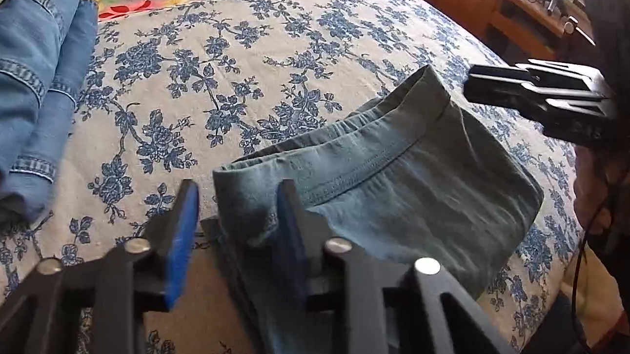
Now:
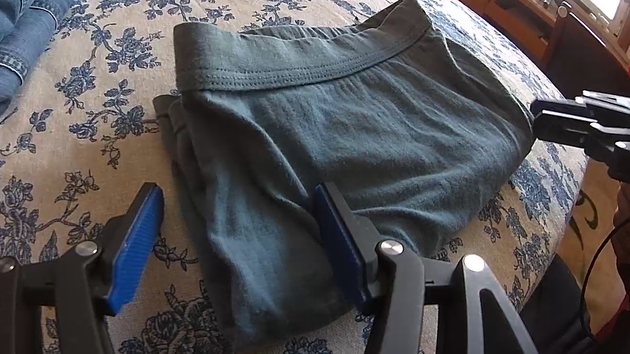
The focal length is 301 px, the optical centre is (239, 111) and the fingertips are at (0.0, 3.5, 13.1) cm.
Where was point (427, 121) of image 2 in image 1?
[446, 210]
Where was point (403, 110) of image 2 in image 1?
[425, 203]
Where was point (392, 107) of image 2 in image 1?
[415, 200]
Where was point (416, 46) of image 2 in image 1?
[435, 128]
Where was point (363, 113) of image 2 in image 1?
[390, 215]
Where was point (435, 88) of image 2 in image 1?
[453, 174]
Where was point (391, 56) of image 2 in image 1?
[413, 143]
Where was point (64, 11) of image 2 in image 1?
[80, 86]
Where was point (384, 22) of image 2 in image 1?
[405, 99]
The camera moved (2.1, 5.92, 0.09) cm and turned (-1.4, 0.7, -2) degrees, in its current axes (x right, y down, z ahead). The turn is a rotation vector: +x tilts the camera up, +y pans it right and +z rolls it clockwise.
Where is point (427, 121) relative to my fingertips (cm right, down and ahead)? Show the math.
Match in image 1: (446, 210)
Lens distortion: too large to triangulate
Depth by eye ≈ 13.6 cm
Right of the camera ≈ 9.9 cm
Down from the camera ≈ 0.5 cm
From the fingertips = (right, down, depth) - fingertips = (9.9, 0.5, 13.6) - (0.0, 3.5, 13.1) = (9.9, -3.0, 0.5) cm
Between the fingers? no
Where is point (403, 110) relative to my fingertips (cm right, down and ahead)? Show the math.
Match in image 1: (425, 203)
Lens distortion: too large to triangulate
Depth by eye ≈ 14.2 cm
Right of the camera ≈ 8.7 cm
Down from the camera ≈ 0.0 cm
From the fingertips = (right, down, depth) - fingertips = (8.7, 0.0, 14.2) - (0.0, 3.5, 13.1) = (8.7, -3.5, 1.1) cm
Between the fingers? no
